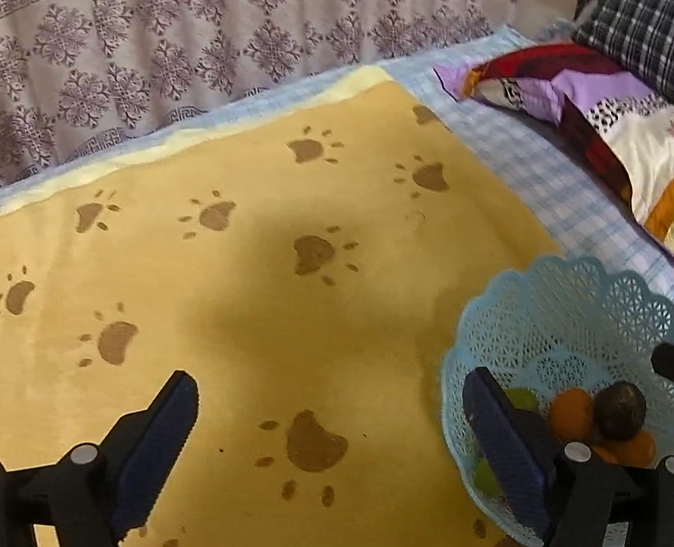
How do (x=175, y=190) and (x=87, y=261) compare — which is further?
(x=175, y=190)

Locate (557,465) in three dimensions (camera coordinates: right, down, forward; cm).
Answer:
(4.9, 4.2, 6.8)

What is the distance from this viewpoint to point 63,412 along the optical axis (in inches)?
9.46

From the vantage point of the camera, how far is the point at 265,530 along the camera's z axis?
20.4 centimetres

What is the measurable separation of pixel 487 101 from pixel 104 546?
62.9 centimetres

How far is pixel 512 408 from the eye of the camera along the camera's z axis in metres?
0.089

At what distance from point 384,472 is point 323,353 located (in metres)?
0.099

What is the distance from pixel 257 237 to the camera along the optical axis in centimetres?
35.9

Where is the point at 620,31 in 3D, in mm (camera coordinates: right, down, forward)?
(511, -430, 447)

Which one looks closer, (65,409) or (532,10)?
(65,409)

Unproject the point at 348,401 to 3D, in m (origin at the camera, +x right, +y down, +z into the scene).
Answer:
(0.008, 0.089, 0.260)

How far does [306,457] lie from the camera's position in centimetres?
23.6

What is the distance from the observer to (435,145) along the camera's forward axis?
0.427 meters

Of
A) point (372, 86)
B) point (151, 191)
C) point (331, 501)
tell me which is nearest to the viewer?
point (331, 501)

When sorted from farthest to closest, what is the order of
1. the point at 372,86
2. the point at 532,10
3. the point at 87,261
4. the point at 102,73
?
the point at 532,10 → the point at 102,73 → the point at 372,86 → the point at 87,261

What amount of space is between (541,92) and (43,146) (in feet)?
2.821

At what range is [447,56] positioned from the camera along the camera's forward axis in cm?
58.7

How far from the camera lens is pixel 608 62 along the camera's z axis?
48.7 centimetres

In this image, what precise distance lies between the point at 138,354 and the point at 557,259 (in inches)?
13.41

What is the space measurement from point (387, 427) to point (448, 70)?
1.781 feet

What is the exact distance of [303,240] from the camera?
1.157ft

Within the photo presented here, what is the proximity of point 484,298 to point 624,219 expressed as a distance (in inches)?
10.74

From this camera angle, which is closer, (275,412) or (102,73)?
(275,412)
